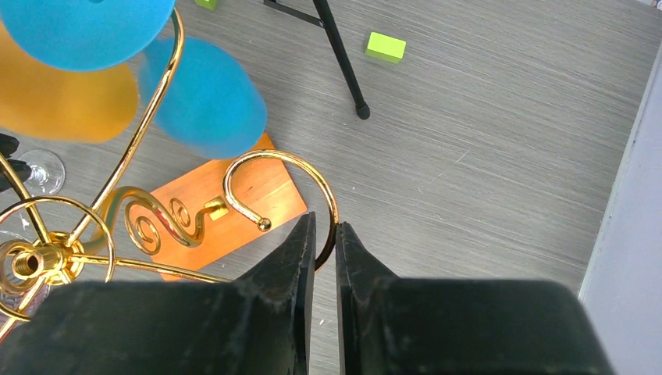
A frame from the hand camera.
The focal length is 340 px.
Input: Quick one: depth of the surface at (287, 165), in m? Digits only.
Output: 0.475
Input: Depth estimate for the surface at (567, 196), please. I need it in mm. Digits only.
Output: 504
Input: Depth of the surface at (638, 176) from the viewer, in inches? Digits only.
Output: 20.0
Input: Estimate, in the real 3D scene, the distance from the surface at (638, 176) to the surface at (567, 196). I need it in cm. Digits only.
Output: 11.5
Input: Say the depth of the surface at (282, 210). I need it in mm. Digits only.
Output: 458
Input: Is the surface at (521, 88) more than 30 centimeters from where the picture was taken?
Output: Yes.
